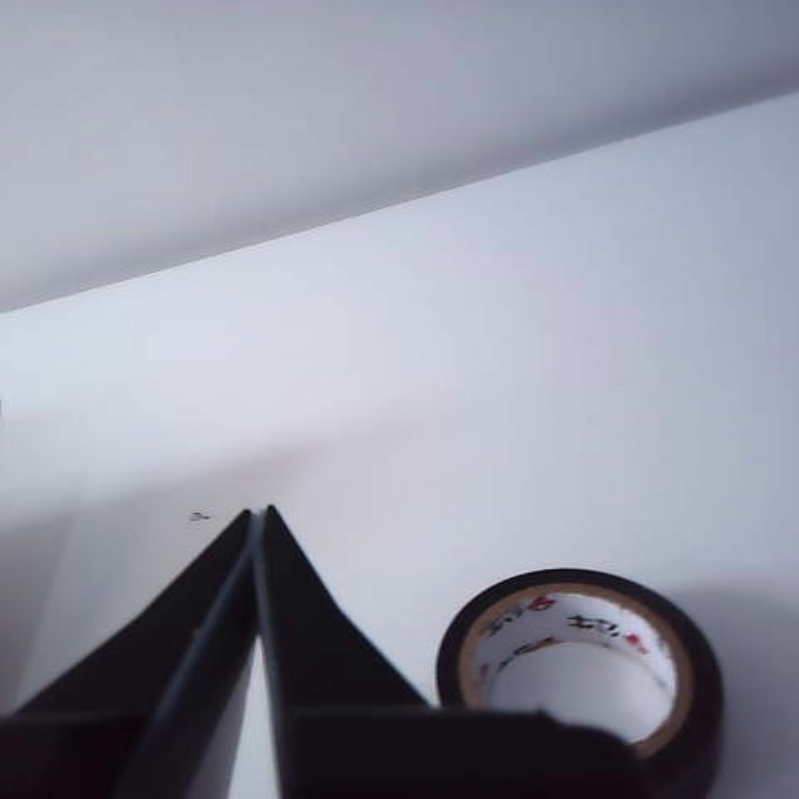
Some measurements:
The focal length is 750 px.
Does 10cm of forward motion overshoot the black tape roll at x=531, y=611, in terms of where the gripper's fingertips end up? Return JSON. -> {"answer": true}
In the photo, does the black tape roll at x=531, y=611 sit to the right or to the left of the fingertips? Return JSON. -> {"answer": "right"}
